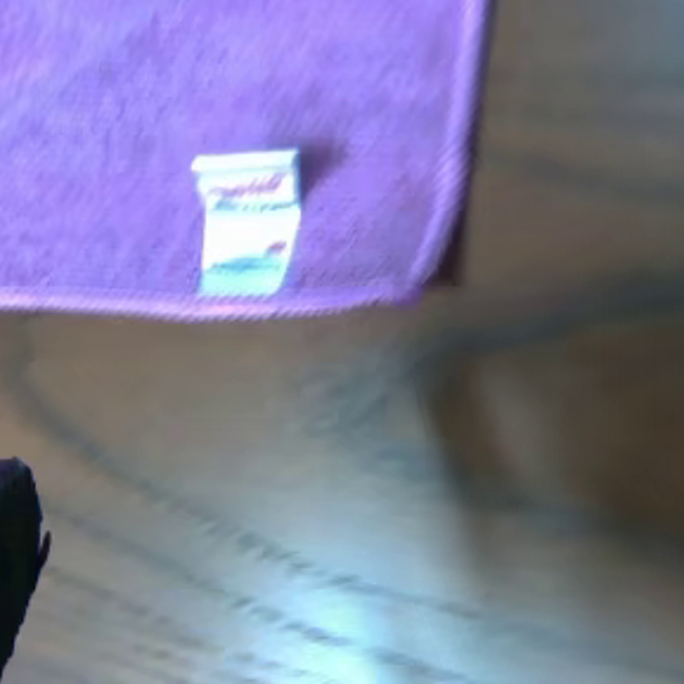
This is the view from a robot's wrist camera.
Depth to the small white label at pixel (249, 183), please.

Somewhere near 6.8 inches.

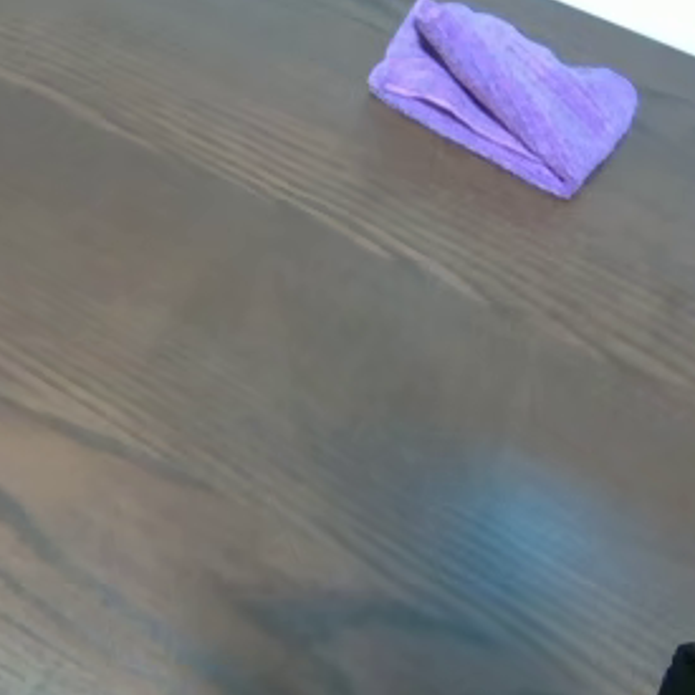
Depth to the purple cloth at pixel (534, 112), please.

Somewhere near 20.4 inches.

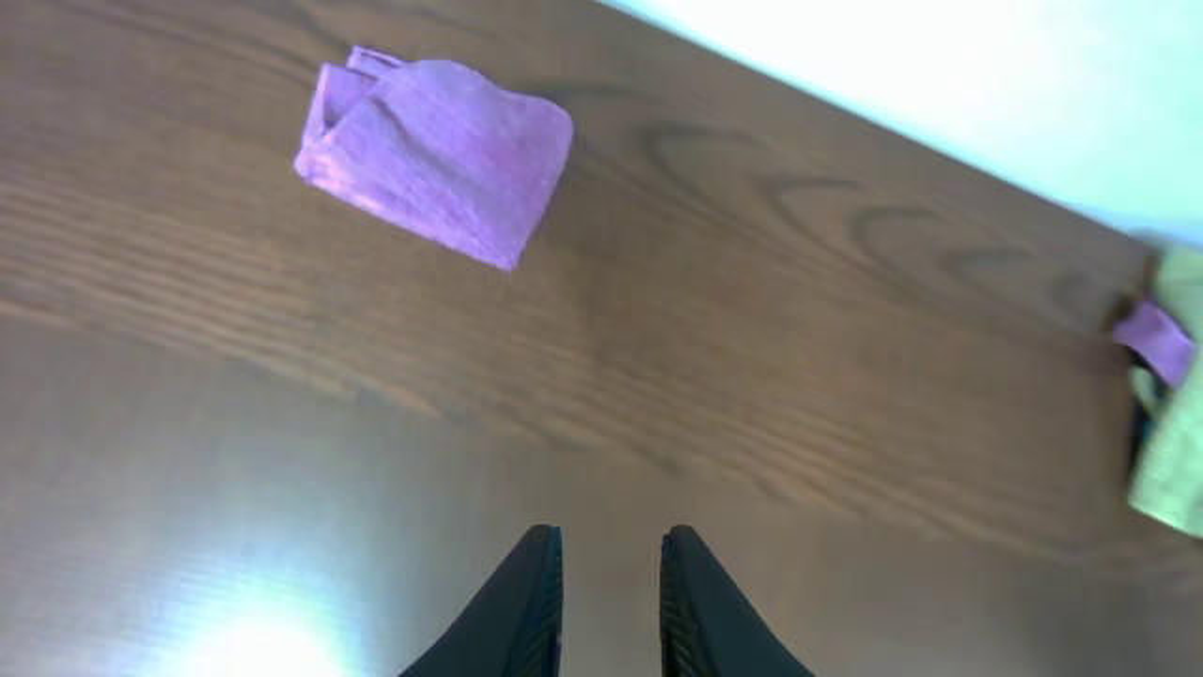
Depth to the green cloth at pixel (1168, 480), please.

Somewhere near 22.3 inches.

